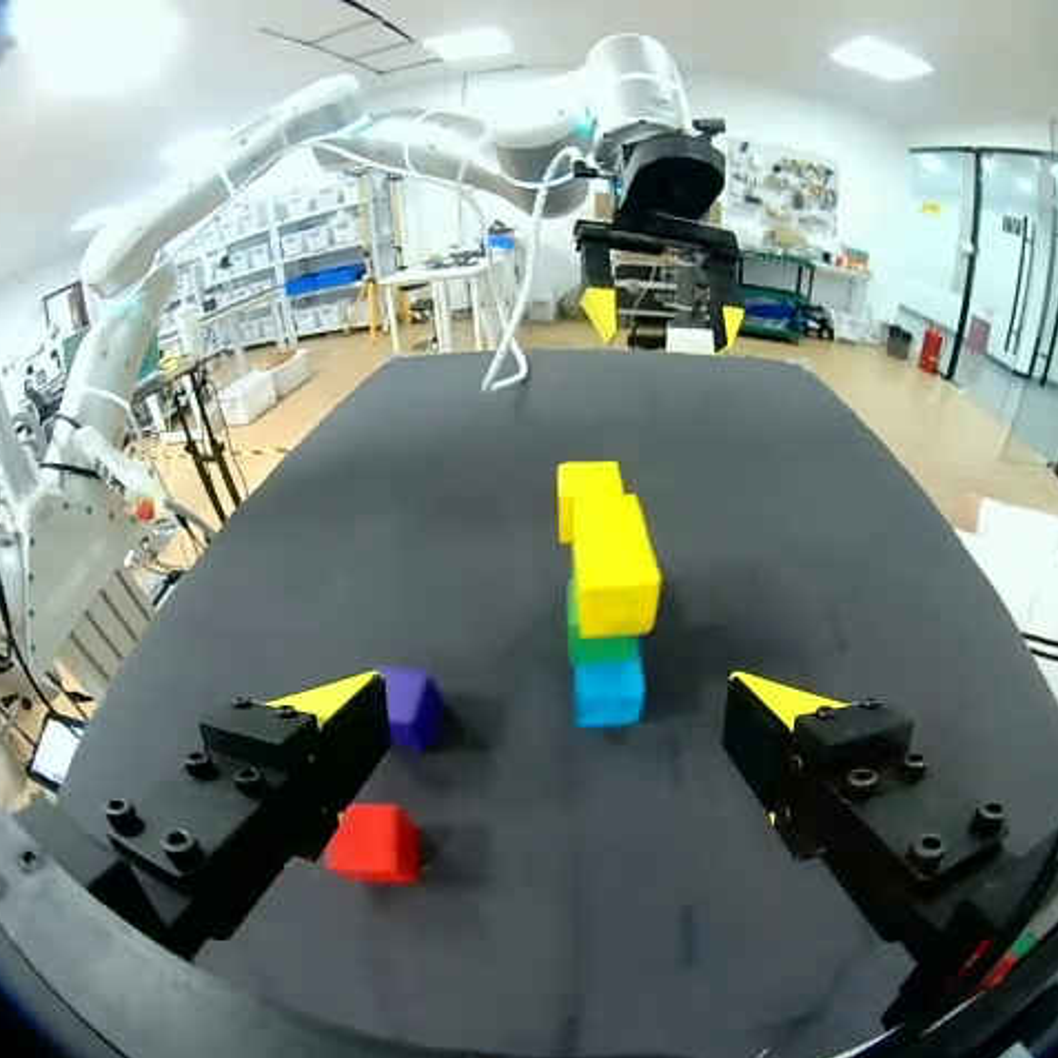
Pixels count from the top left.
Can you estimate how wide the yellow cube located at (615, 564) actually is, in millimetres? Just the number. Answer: 33
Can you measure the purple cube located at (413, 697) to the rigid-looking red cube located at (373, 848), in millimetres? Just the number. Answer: 75
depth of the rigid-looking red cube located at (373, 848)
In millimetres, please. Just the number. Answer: 135
